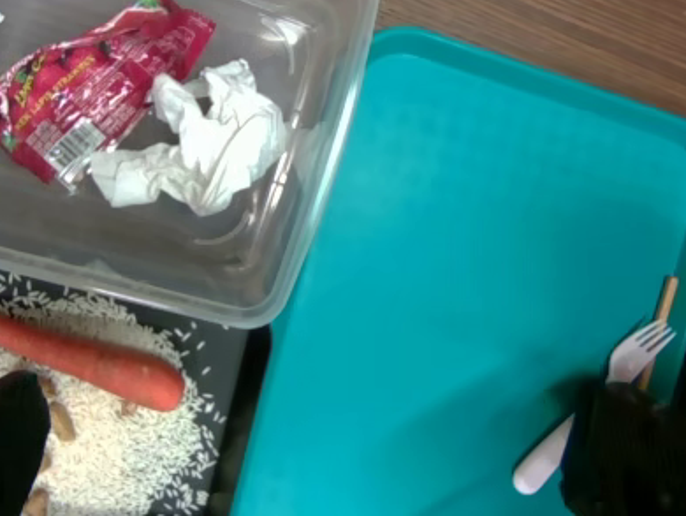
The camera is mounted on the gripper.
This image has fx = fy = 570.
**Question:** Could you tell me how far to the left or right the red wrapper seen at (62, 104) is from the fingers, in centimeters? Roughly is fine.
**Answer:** 15 cm left, roughly.

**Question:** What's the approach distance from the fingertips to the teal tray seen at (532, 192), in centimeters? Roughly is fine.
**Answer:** 29 cm forward.

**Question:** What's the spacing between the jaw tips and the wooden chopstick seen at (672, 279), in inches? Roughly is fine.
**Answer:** It's 16 in.

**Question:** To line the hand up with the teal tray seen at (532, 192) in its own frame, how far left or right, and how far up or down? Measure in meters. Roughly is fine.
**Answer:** To center the teal tray seen at (532, 192) on the tool axis, the gripper moves 0.15 m right and 0.10 m down.

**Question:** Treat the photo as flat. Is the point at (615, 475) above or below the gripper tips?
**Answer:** The point at (615, 475) appears below the gripper tips in the photo.

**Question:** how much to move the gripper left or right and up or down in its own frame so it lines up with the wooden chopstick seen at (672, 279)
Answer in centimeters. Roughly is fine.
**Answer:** Shift 26 cm right and 17 cm down.

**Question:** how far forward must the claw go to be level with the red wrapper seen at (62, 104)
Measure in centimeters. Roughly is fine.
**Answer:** Around 24 cm forward.

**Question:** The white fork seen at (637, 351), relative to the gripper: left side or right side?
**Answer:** Right, I think.

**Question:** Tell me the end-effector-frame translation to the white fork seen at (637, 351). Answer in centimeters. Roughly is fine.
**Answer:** Move 23 cm right, 21 cm down and 26 cm forward.

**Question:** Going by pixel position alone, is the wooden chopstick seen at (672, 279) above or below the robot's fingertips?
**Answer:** In the 2D image, the wooden chopstick seen at (672, 279) is above the robot's fingertips.

